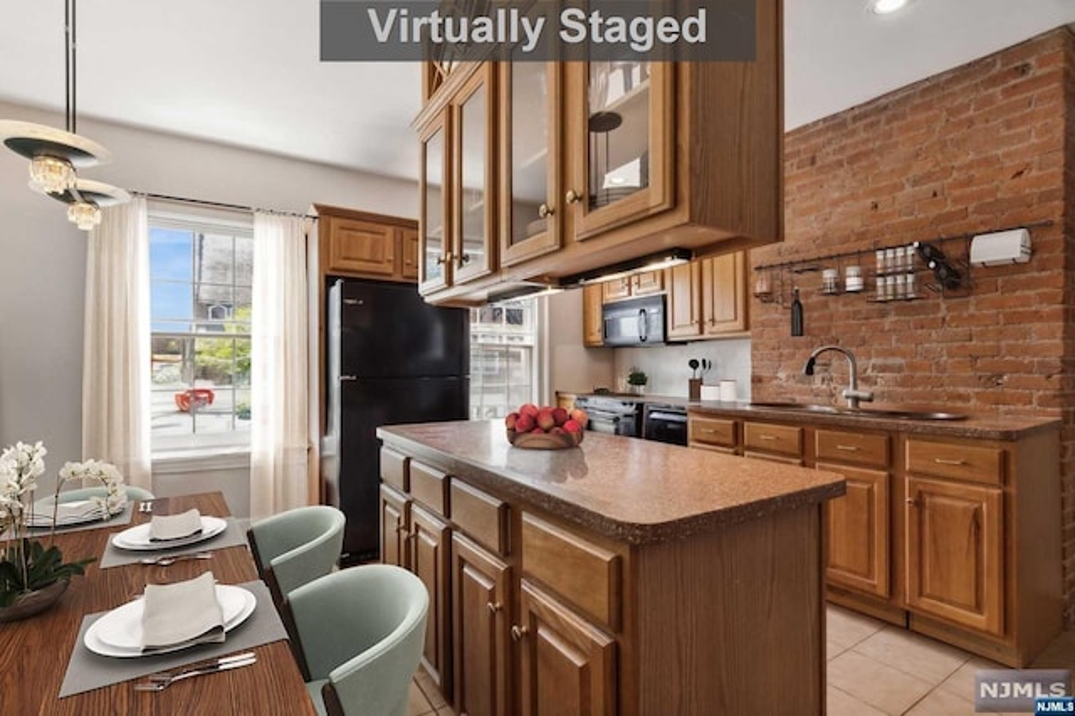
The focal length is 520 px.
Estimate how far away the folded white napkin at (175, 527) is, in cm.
160.3
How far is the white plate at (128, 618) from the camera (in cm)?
104.6
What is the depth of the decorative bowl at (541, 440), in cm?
189.1
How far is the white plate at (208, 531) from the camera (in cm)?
157.4
